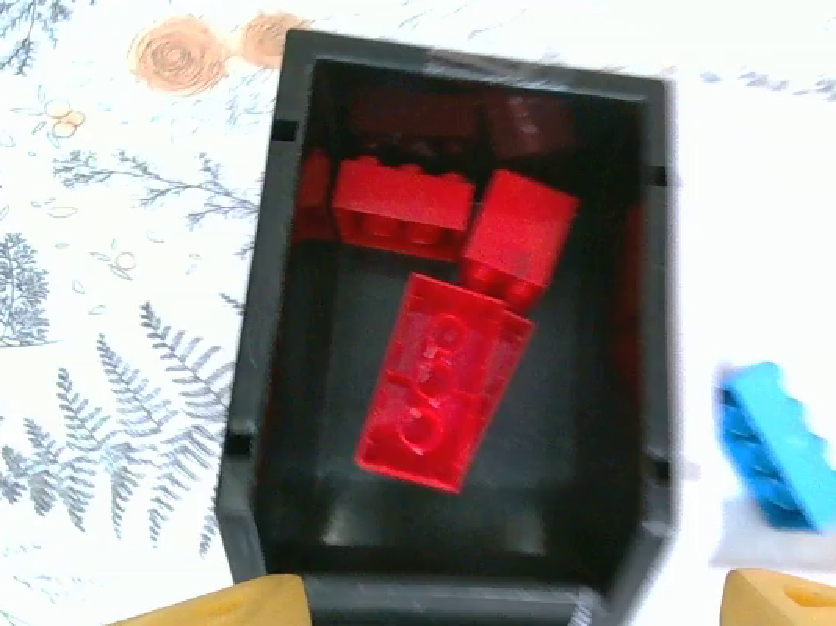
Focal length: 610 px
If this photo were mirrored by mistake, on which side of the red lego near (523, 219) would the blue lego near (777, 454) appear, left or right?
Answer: Left.
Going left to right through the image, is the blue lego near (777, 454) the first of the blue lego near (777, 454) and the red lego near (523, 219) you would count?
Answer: No.
